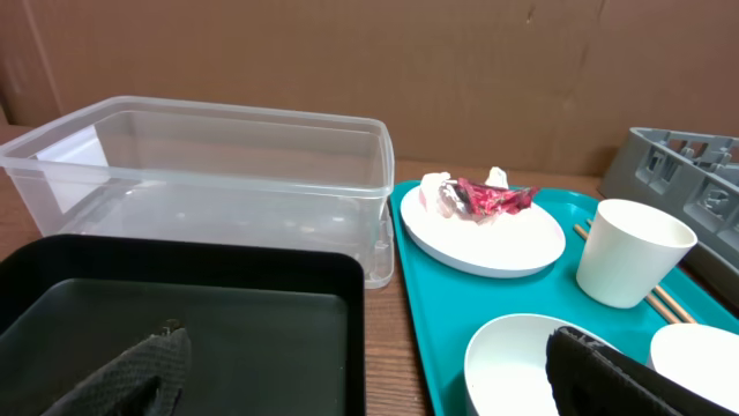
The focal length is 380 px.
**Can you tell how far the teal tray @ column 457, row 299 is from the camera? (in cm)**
34.9 centimeters.

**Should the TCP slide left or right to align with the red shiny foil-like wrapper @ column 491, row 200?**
Right.

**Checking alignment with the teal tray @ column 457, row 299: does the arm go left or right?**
Right.

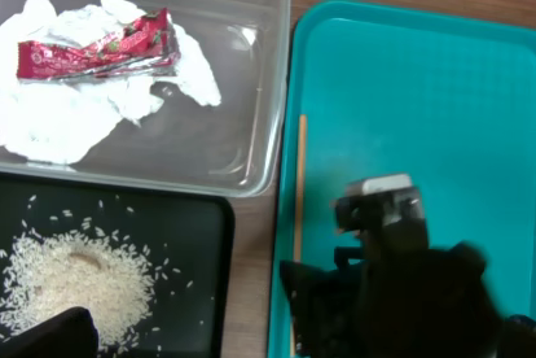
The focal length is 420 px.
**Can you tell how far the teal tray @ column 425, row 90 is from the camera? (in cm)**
45.2 centimeters.

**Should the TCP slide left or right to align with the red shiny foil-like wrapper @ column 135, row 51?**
Left.

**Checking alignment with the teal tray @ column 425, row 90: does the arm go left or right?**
Right.

